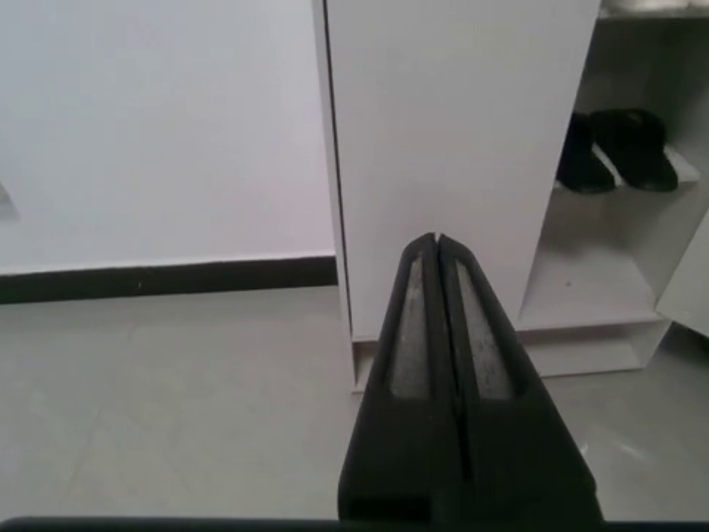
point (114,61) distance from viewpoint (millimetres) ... 723
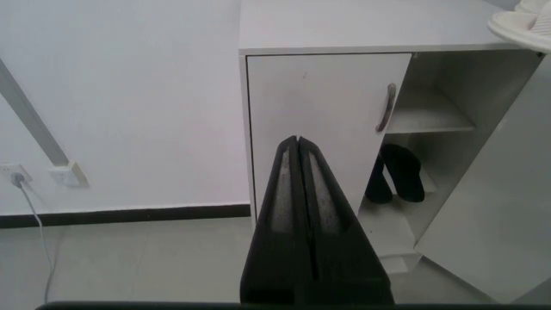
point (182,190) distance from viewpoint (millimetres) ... 1007
